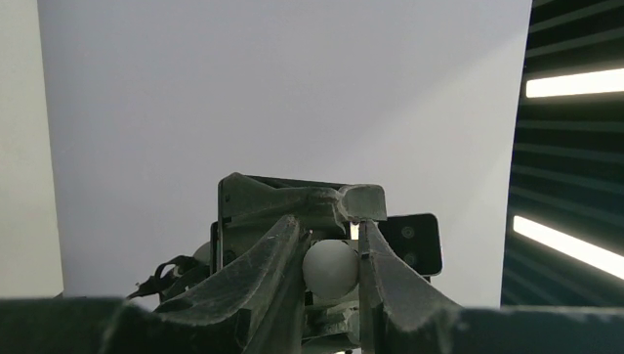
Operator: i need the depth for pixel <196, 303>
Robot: Depth: 0.076 m.
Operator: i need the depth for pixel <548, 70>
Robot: Depth: 2.653 m.
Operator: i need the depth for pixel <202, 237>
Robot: Depth: 0.834 m.
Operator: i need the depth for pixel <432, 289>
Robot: Depth: 0.082 m.
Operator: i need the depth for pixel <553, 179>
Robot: Depth: 2.706 m.
